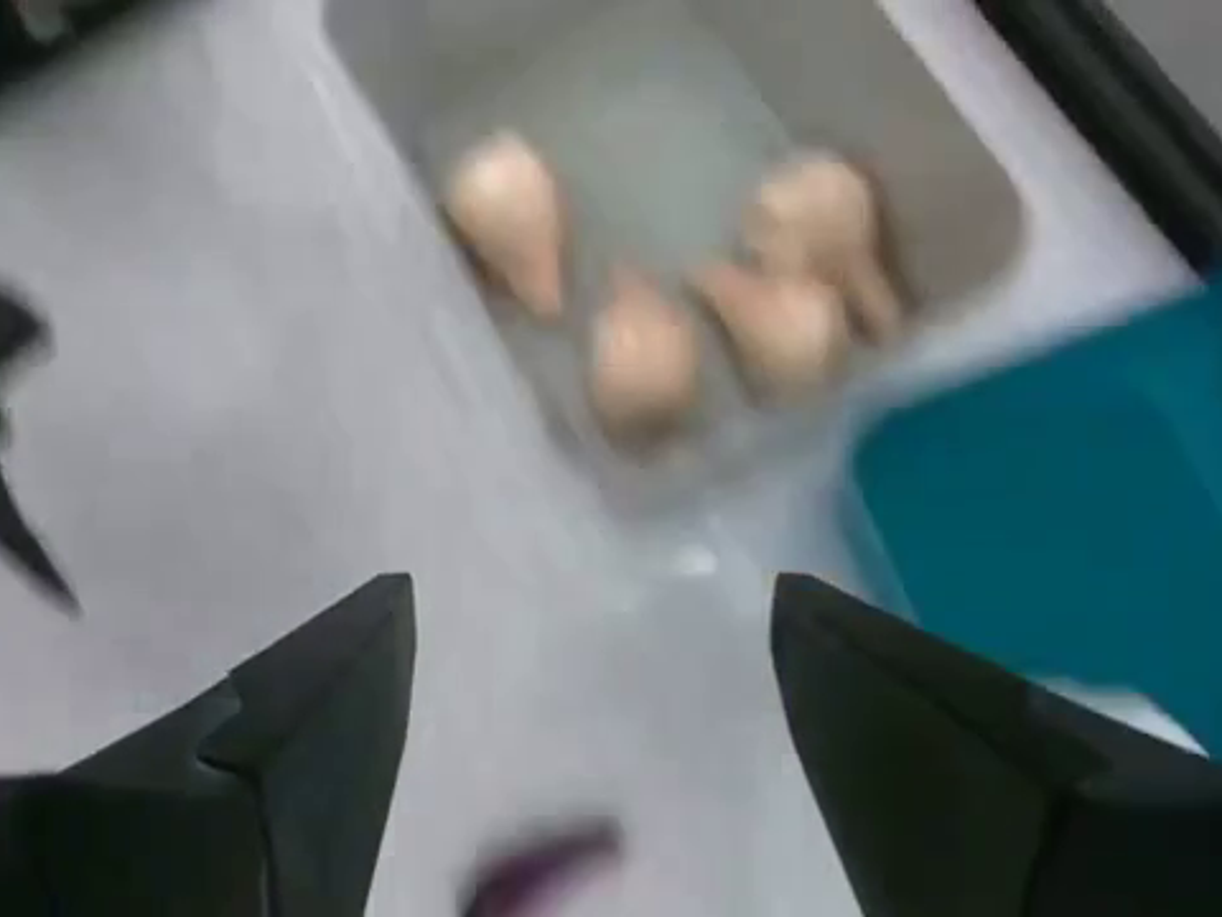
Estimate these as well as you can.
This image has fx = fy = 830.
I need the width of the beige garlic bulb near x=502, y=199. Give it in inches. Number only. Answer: 1.3
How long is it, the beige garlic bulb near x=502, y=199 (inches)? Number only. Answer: 2.2
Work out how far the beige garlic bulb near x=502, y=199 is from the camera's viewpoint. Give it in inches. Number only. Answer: 10.9
